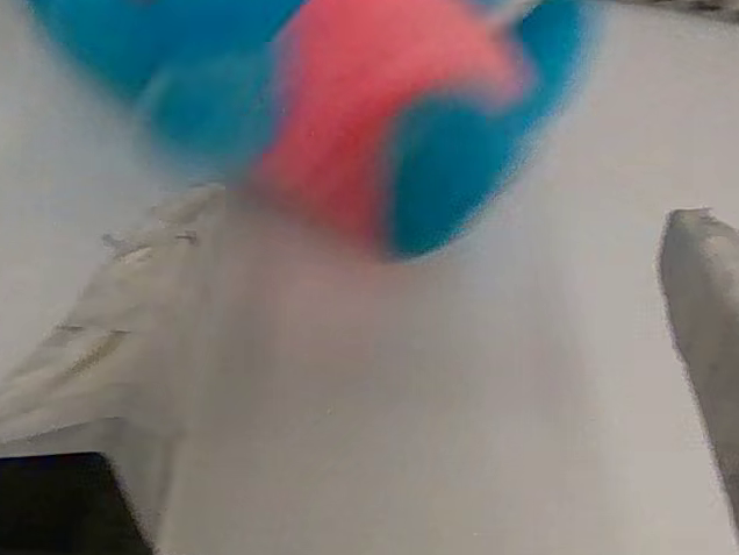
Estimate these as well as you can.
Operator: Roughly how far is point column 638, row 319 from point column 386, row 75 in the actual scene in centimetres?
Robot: 12.1 cm
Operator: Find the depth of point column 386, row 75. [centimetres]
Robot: 17.3 cm
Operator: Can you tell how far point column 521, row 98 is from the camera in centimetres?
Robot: 18.6 cm
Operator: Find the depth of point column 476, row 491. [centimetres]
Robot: 20.1 cm
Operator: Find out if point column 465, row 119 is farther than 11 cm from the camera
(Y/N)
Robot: Y
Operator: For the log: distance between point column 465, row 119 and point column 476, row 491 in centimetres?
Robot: 9.7 cm
